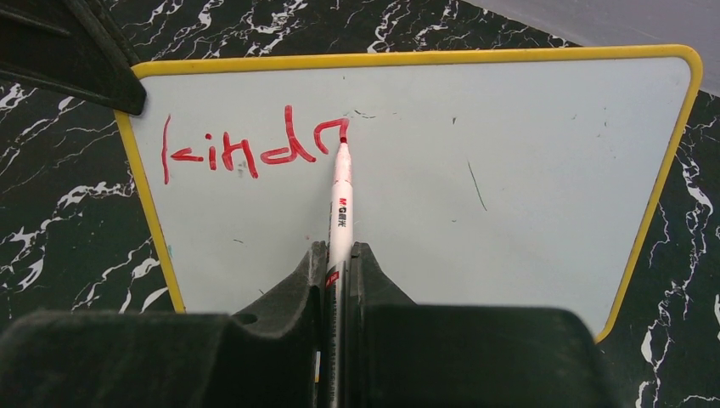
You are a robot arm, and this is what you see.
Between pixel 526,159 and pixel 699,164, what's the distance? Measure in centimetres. 34.7 centimeters
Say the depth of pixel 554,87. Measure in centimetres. 18.4 centimeters
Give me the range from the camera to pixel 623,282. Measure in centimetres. 24.6 centimeters
